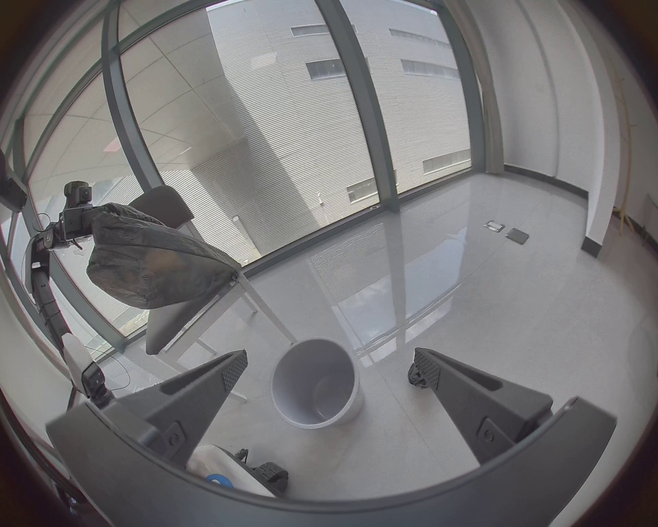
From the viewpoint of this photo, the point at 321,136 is 105.0cm away.
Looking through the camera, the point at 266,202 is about 112.6cm away.
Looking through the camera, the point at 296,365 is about 46.1cm away.
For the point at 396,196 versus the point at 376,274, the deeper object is the point at 396,196.
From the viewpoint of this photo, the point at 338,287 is 91.3cm away.
